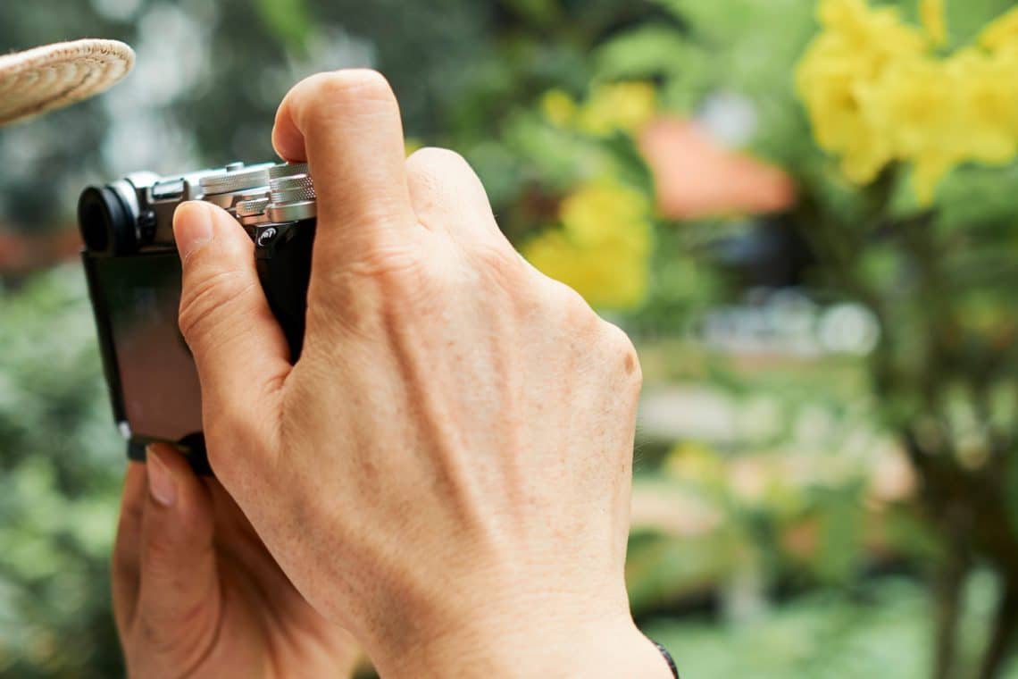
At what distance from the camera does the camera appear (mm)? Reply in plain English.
398 mm, roughly.

